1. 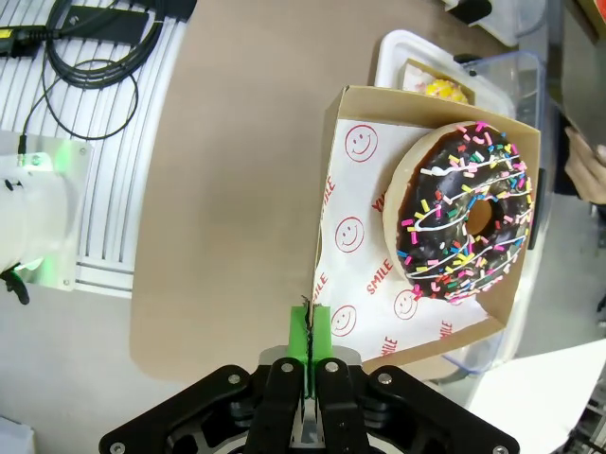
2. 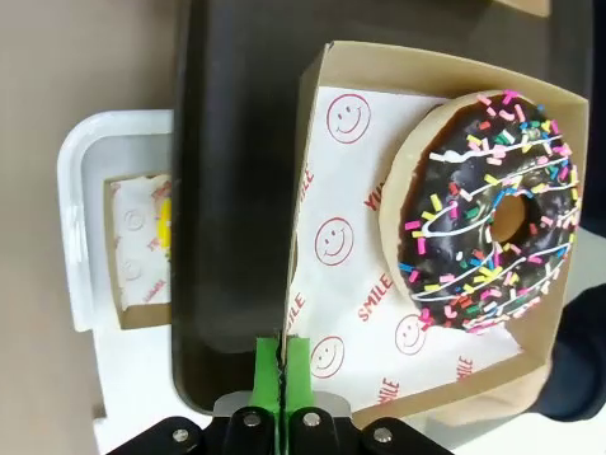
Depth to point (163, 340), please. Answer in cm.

41.1 cm

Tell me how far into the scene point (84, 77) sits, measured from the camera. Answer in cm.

33.1 cm

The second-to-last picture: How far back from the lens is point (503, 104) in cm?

51.1 cm

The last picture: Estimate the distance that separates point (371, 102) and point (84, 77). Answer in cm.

27.2 cm

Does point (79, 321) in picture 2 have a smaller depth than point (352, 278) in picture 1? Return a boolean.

false

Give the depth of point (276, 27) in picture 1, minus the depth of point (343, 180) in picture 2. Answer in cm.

22.0 cm

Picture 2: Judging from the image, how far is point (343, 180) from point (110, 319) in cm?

29.1 cm

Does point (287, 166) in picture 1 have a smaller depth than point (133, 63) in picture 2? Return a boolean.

false

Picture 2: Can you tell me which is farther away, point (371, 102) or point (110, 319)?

point (110, 319)

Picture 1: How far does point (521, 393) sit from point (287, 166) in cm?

90.7 cm

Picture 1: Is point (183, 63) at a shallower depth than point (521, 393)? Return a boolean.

true

